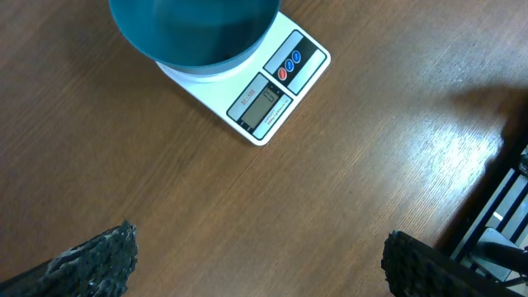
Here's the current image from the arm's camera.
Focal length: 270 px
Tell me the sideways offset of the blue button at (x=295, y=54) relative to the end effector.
0.040 m right
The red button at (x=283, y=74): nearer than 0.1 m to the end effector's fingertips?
no
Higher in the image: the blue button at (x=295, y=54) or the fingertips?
the blue button at (x=295, y=54)
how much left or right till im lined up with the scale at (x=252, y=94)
0.015 m left
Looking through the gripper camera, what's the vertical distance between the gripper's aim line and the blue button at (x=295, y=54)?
0.030 m up
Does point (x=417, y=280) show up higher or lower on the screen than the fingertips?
lower
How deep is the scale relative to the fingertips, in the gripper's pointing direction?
0.256 m
